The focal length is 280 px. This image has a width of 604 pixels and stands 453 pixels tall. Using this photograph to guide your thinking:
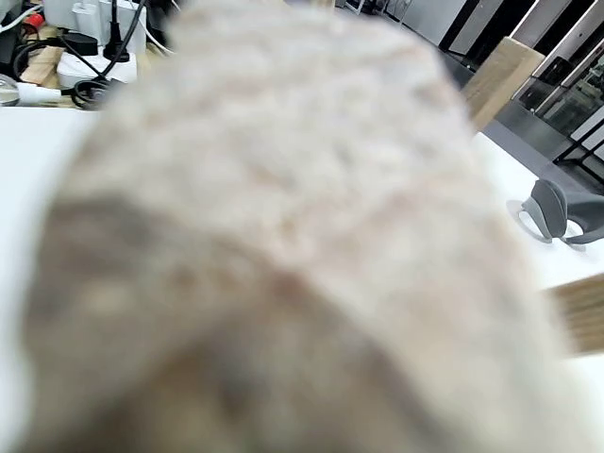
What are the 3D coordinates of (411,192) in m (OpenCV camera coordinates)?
(0.027, -0.010, 0.069)

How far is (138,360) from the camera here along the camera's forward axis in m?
0.040

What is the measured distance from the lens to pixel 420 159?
0.082 metres

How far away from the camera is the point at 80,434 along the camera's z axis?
0.118ft

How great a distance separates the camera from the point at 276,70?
8.8 cm

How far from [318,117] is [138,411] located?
72 millimetres

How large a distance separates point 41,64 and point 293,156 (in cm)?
51.1

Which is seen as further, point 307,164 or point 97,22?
point 97,22

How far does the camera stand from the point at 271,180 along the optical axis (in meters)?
0.059

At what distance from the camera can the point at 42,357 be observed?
4.0 cm

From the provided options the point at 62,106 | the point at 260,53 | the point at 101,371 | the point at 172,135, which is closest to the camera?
the point at 101,371

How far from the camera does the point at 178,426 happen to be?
38mm

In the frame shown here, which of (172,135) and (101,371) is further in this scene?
(172,135)

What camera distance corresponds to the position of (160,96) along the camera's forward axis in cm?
7.0

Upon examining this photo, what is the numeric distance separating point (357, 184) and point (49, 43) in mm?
553

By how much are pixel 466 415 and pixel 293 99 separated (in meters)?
0.079

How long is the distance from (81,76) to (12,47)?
110 millimetres

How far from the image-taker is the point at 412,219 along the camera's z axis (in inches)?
2.49

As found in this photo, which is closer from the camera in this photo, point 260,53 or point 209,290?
point 209,290

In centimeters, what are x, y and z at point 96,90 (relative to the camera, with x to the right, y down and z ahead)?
(-25.6, -18.1, 35.8)

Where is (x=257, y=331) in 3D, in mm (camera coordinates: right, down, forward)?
(-7, 15, 44)

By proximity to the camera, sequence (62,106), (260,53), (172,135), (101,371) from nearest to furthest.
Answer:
(101,371) → (172,135) → (260,53) → (62,106)

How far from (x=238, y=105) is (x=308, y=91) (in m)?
0.023
